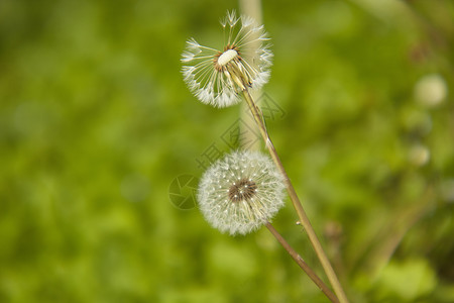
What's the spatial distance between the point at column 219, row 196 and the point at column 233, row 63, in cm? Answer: 7 cm
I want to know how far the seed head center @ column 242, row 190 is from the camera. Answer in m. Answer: 0.30 m
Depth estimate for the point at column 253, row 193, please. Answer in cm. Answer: 30 cm
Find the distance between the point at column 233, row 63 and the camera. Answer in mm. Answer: 279 mm
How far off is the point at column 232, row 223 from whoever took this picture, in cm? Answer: 29 cm
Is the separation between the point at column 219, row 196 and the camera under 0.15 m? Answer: no
